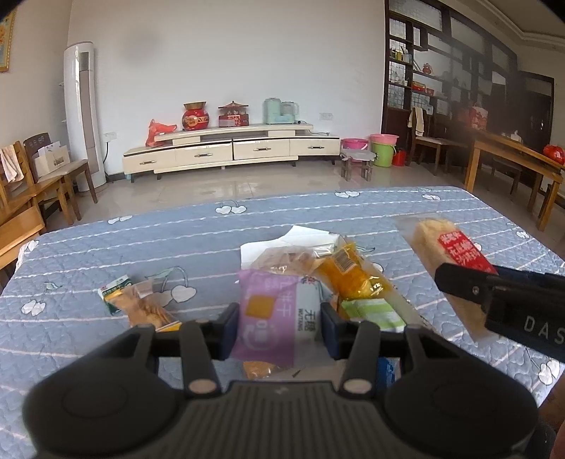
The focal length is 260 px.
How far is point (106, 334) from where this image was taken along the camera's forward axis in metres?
0.27

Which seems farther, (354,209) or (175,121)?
(175,121)

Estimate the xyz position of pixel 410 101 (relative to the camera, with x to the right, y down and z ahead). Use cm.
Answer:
(163.2, -190.5, 271.7)

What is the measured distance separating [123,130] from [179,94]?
71.1 cm

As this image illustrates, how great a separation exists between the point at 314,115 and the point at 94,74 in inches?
98.47

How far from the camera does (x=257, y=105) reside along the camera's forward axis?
2.45 m

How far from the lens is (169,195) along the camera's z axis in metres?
2.04

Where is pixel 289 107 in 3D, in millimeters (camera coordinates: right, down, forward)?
(68, -1464, 2450)

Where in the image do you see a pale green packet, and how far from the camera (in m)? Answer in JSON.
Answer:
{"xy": [374, 312], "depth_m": 0.264}

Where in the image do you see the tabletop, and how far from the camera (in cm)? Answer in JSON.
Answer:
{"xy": [106, 247], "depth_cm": 43.3}

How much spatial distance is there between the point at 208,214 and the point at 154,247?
14.7 cm

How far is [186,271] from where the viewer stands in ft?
1.25

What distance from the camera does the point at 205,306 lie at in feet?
1.05

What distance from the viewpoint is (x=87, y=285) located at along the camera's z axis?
34.0 centimetres

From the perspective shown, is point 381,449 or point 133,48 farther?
point 133,48

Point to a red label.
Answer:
(465, 252)

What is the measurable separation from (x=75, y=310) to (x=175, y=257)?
0.624ft

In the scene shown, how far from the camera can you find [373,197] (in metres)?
0.64

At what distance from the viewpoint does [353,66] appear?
239.0 cm

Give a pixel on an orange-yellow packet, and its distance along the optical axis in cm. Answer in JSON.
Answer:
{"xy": [348, 273], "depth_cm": 31.3}

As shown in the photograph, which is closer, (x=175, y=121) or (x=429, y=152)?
(x=175, y=121)

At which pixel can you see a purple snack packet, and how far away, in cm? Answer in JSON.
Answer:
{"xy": [271, 318], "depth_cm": 12.2}

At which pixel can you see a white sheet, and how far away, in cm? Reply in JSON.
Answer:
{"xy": [311, 238], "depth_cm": 39.5}
